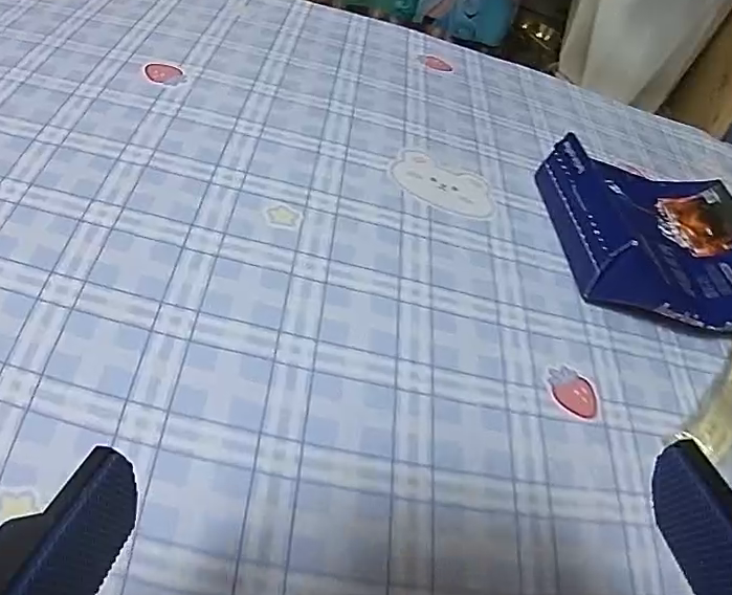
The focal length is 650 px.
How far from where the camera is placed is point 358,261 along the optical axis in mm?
315

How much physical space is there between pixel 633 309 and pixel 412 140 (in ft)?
0.575

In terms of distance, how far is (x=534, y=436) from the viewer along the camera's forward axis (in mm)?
271

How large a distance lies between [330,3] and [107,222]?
366mm

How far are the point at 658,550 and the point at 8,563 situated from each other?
0.255 meters

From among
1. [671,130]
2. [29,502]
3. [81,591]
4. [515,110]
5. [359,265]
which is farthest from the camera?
[671,130]

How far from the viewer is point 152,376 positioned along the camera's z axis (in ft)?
0.784

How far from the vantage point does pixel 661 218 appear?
1.340 ft

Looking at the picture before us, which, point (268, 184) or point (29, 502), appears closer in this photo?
point (29, 502)

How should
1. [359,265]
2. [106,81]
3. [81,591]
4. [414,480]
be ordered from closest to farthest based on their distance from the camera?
[81,591] < [414,480] < [359,265] < [106,81]

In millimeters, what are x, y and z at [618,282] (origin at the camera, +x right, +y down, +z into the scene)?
(135, -7, 328)

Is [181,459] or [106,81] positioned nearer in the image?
[181,459]

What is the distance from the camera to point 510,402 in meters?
0.280

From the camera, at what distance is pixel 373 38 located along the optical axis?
504 millimetres

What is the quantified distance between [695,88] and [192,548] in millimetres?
664

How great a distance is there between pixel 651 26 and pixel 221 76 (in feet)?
1.351

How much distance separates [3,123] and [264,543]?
0.266 meters

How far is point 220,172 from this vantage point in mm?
333

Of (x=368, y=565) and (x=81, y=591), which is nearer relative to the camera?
(x=81, y=591)

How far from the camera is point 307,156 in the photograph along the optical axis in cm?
36.3

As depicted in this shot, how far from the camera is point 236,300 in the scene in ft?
0.910

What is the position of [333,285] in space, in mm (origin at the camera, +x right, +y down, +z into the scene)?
(-15, -6, 299)

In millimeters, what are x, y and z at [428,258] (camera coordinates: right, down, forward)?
(32, -20, 332)
